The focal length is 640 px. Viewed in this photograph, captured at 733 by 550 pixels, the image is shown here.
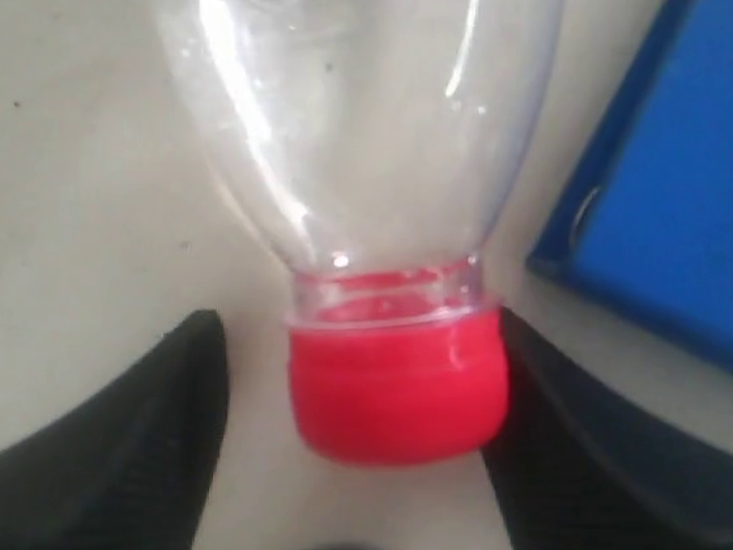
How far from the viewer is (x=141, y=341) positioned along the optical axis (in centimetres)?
13.3

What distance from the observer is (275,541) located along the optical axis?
13.5 centimetres

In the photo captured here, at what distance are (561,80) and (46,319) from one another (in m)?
0.12

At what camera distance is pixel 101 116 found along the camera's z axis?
0.13 metres

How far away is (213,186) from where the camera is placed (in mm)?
132

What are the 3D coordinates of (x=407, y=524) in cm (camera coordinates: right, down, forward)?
(0.8, 5.1, 13.5)

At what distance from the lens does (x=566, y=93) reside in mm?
132

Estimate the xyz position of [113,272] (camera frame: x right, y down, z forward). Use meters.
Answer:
(-0.052, -0.001, 0.132)

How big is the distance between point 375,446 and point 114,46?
3.80 inches

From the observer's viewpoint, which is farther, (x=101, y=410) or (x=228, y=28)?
(x=228, y=28)

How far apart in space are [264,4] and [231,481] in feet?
0.32

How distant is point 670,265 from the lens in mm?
107

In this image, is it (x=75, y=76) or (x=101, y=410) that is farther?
(x=75, y=76)

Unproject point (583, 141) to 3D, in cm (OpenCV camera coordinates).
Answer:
(4.4, -2.7, 13.2)

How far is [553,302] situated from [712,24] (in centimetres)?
5.7

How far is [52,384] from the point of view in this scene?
13.3 cm

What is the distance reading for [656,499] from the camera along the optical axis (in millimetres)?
71

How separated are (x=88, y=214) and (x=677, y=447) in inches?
4.45

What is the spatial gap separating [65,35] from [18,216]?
3.9 cm

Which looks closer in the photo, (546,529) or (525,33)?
(546,529)

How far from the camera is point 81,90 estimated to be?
5.16 inches
